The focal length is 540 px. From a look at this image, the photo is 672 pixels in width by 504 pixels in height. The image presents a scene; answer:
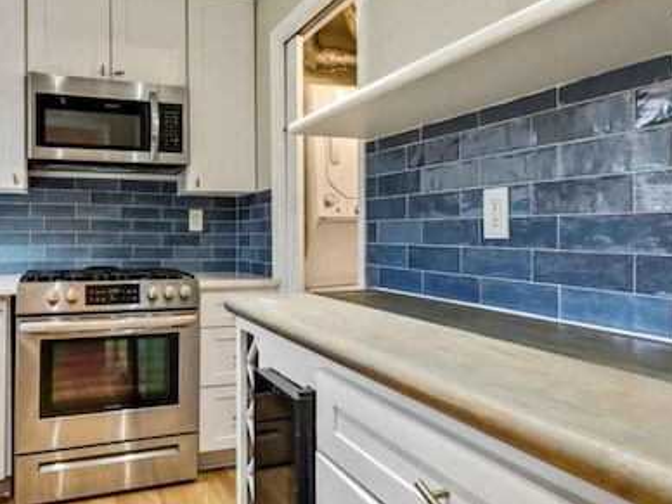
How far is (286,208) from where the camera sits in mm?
2582

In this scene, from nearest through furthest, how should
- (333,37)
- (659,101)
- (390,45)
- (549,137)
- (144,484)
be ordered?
1. (659,101)
2. (549,137)
3. (390,45)
4. (144,484)
5. (333,37)

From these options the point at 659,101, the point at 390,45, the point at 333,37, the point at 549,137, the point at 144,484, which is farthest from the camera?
the point at 333,37

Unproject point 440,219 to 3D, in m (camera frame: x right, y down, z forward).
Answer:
(0.28, -0.09, 1.55)

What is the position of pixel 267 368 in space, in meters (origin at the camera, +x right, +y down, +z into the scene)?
(-0.18, 0.30, 1.38)

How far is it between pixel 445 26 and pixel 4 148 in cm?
200

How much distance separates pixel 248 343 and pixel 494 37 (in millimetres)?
1023

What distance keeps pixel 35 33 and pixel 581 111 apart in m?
2.35

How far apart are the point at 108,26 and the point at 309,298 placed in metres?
1.88

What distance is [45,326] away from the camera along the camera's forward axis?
2.08m

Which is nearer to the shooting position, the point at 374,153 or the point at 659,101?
the point at 659,101

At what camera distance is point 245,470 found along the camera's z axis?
160cm

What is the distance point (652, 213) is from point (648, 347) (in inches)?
9.6

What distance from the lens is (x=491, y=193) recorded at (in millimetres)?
1385

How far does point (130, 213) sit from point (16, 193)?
0.58 m

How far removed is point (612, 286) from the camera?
1.12 metres

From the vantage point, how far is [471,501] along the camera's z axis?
73 cm

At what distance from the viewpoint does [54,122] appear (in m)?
2.34

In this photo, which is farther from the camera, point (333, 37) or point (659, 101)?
point (333, 37)

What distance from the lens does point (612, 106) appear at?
1.11 metres

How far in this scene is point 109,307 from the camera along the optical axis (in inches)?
87.4

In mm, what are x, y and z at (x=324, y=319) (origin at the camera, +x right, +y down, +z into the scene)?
(-30, 150, 1214)

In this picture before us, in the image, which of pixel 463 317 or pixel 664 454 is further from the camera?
pixel 463 317
